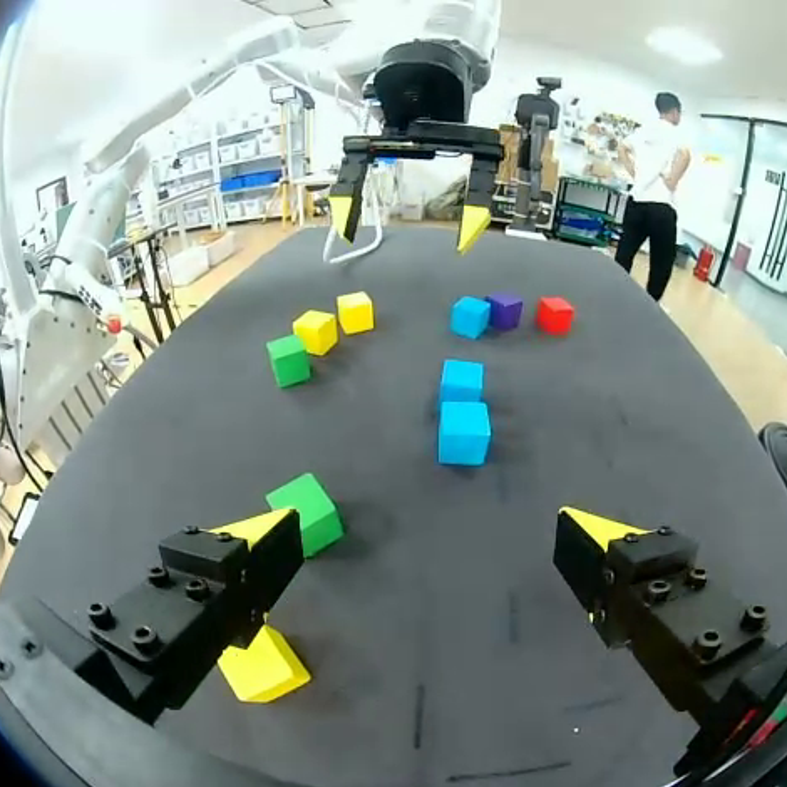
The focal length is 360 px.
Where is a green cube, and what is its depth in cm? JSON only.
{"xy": [320, 523], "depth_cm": 16.3}
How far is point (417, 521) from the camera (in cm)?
19.7
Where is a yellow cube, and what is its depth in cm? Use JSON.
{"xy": [317, 327], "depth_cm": 30.3}
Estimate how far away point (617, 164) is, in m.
3.51
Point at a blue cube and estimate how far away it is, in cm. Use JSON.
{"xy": [466, 434], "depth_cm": 21.5}
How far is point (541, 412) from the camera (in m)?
0.28
